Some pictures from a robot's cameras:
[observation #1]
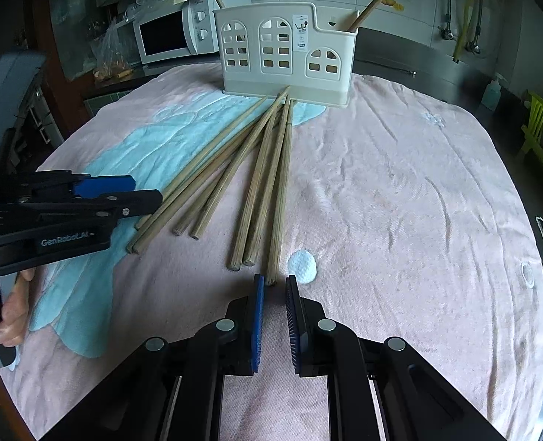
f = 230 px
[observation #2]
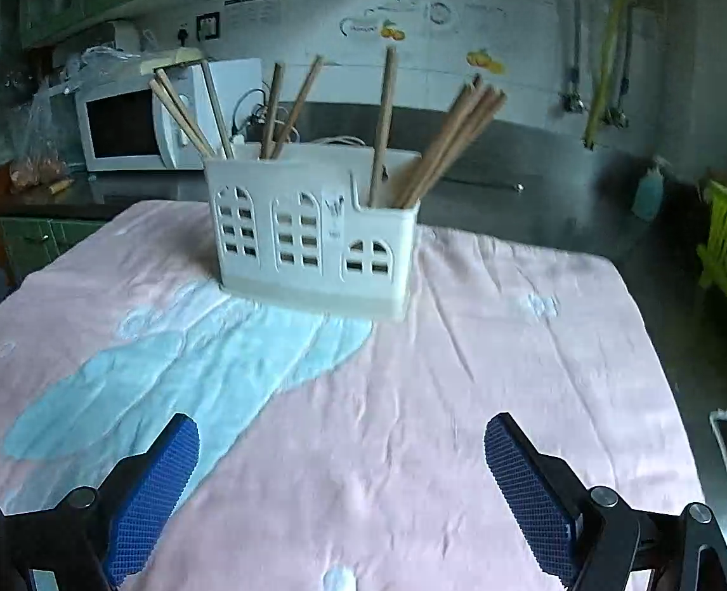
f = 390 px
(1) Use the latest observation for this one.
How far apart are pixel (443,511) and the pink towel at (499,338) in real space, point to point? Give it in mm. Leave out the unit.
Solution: 183
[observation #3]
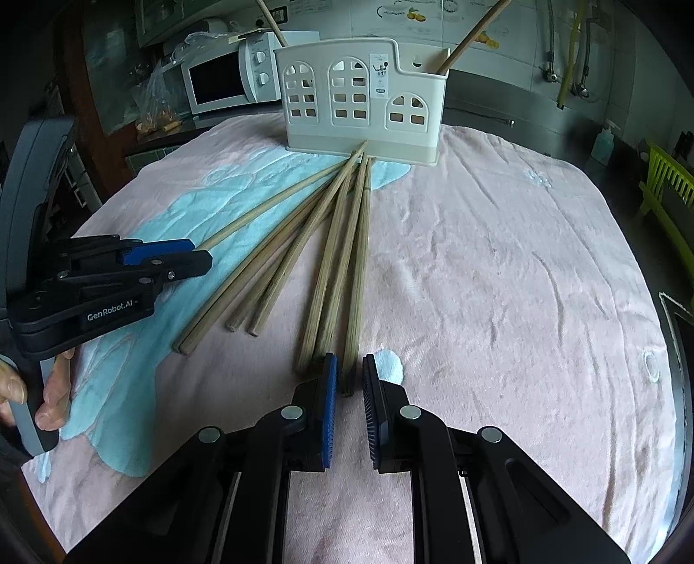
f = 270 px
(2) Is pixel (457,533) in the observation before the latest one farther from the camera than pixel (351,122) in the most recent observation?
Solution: No
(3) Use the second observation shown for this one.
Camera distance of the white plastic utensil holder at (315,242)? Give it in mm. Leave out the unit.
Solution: 331
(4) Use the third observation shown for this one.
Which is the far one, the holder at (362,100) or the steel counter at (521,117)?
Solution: steel counter
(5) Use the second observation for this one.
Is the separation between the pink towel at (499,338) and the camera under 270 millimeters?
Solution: No
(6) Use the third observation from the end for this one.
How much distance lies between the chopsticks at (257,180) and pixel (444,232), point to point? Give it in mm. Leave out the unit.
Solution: 157
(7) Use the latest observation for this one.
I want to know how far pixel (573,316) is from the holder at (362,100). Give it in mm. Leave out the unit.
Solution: 275
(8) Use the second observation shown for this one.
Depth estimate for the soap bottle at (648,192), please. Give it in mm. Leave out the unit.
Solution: 724
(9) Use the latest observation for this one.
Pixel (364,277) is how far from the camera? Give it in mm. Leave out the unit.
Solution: 161
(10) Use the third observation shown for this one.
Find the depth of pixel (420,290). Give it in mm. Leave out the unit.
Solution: 155
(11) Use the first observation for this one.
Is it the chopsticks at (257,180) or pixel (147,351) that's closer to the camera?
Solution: pixel (147,351)
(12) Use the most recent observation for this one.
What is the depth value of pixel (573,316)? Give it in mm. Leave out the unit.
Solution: 134
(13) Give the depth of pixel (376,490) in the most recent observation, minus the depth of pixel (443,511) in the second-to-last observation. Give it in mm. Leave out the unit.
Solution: -118
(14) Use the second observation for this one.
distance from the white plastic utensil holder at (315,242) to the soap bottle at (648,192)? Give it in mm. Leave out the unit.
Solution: 846
